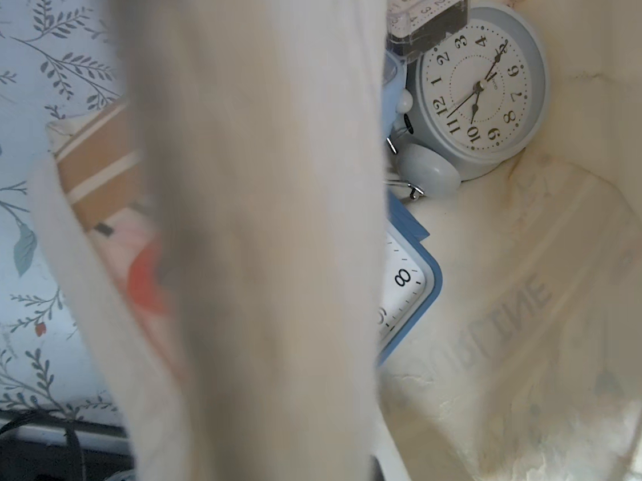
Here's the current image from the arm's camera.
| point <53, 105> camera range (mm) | 269 |
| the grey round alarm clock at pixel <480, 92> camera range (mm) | 220 |
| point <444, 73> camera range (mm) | 215 |
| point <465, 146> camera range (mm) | 224 |
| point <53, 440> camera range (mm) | 253 |
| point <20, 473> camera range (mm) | 242 |
